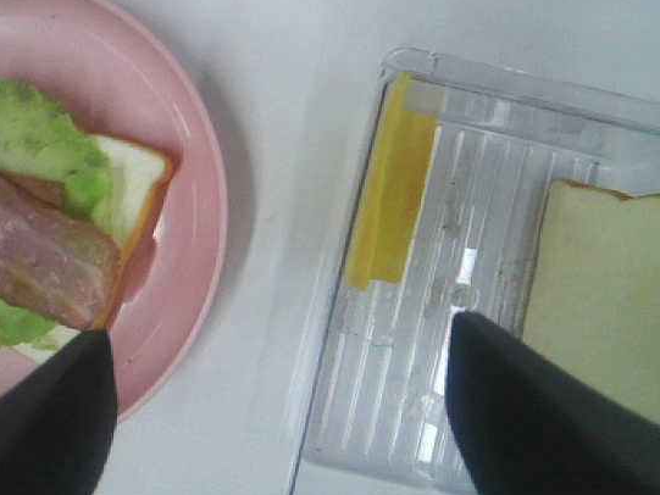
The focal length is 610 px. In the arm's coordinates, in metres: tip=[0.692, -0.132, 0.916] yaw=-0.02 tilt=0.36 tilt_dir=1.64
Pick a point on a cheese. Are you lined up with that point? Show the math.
Cheese: pixel (392, 196)
Spot straight below the gripper: (274, 268)
Gap right in the picture ≈ 0.053 m
Gap up in the picture ≈ 0.034 m
Picture right, in the arm's axes = (cos(yaw), sin(yaw)) = (cos(-0.02), sin(-0.02)) = (1.000, -0.020)
Picture up, in the arm's axes = (-sin(yaw), cos(yaw)) = (0.020, 1.000)
Move = gap right · picture right + gap up · picture up = 0.053 · (1.000, -0.020) + 0.034 · (0.020, 1.000) = (0.054, 0.033) m
Goal = tip + move = (0.692, -0.132) + (0.054, 0.033) = (0.746, -0.099) m
Length of the move = √(0.054² + 0.033²) = 0.063 m
Lined up (within 0.02 m)? 0.063 ≥ 0.02, so no
